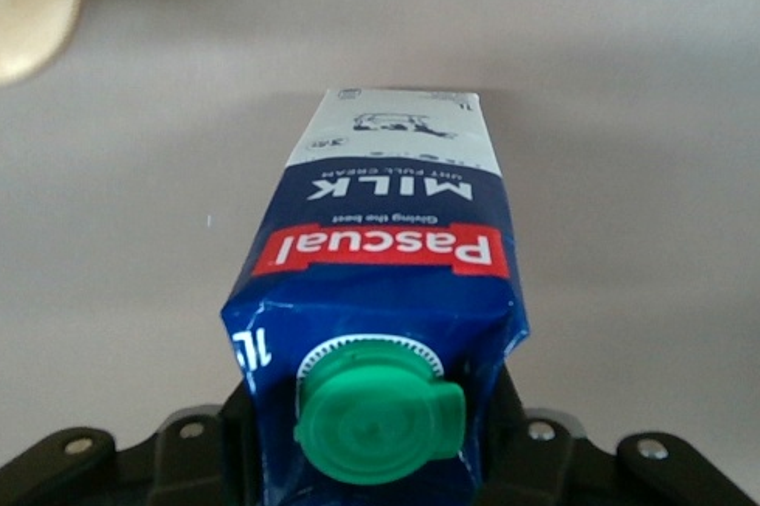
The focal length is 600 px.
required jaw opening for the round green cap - 34 millimeters.
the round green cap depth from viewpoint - 122 millimeters.
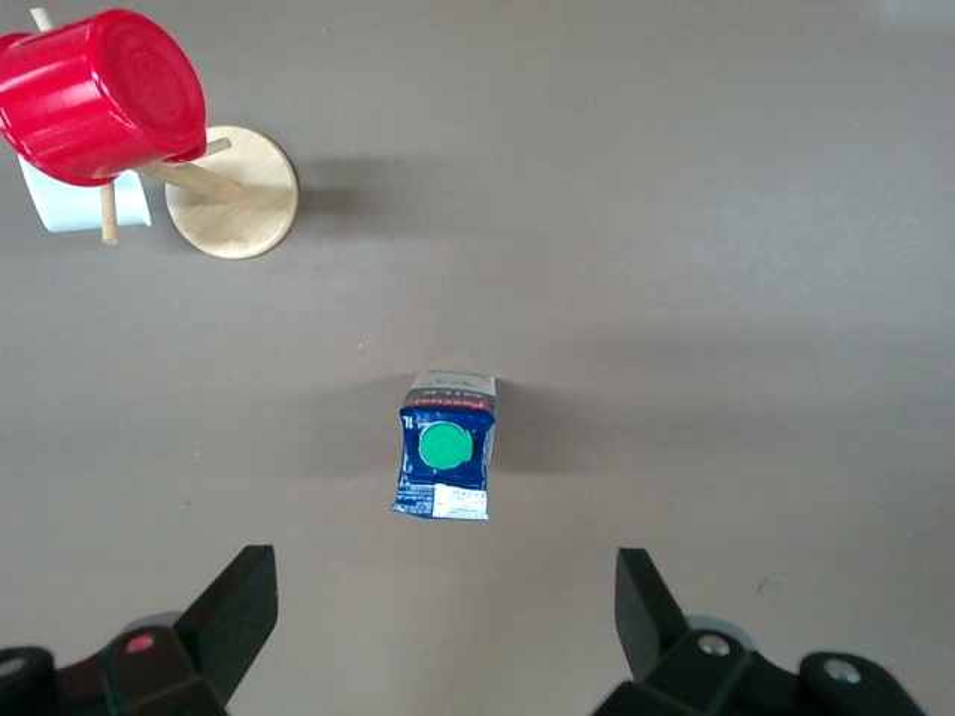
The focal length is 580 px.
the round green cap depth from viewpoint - 397 millimeters.
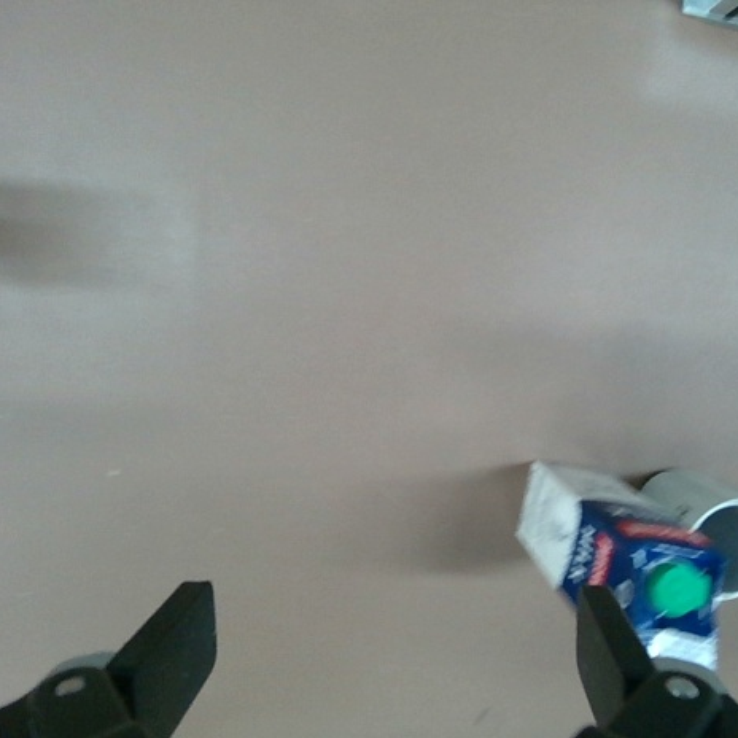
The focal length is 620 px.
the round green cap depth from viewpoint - 362 millimeters.
